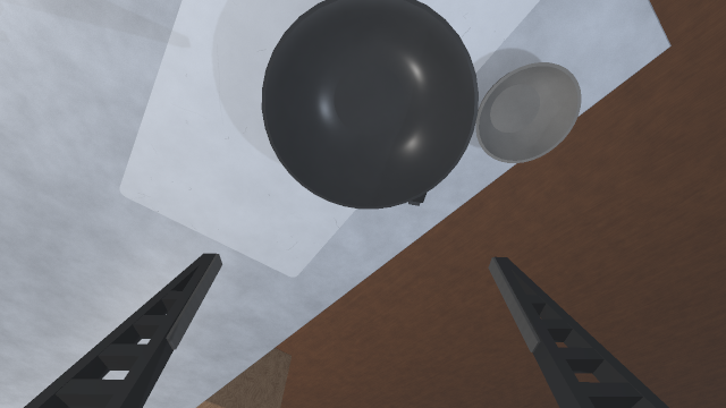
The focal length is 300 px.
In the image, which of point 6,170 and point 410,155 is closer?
point 410,155

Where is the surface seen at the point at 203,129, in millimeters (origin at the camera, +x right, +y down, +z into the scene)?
(-176, -82, 326)

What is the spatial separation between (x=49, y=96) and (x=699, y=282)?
2366 mm

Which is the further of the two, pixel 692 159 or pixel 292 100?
pixel 692 159

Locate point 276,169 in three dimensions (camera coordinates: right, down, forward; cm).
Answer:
(-10.3, -4.1, 35.1)

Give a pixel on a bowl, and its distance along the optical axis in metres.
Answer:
(370,101), 0.304 metres

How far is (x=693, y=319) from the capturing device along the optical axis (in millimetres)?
1619

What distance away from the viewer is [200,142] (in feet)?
1.096

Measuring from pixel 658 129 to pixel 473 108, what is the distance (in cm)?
127.2

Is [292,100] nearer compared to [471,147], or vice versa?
[292,100]

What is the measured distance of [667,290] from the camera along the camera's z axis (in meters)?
1.500

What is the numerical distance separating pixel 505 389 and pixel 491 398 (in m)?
0.146

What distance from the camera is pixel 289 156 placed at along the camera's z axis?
0.280m

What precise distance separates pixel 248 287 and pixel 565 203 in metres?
1.279

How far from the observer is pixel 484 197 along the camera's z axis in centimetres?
121.4

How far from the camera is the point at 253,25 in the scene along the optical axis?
27.2 cm

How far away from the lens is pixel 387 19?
24.1 centimetres

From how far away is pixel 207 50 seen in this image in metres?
0.284
